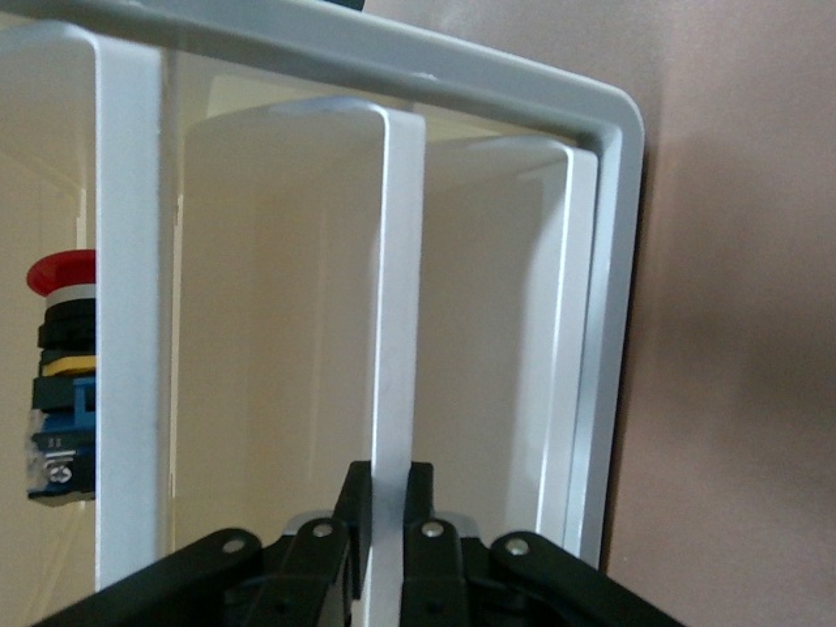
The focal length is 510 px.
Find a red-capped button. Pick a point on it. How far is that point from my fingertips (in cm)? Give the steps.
Where the fingertips would meet: pixel (390, 510), depth: about 16.4 cm
Red-capped button: pixel (65, 268), depth: about 16.3 cm
Ahead = object depth - fingertip depth = 16.3 - 16.4 = -0.1 cm
Right of the fingertips: about -10.6 cm
Down from the fingertips: about -7.9 cm
Straight-line distance = sqrt(ahead^2 + right^2 + down^2) = sqrt((-0.1)^2 + (-10.6)^2 + (-7.9)^2) = 13.2 cm
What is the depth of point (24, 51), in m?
0.115
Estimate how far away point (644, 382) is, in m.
0.173
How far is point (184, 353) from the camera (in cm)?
28.4
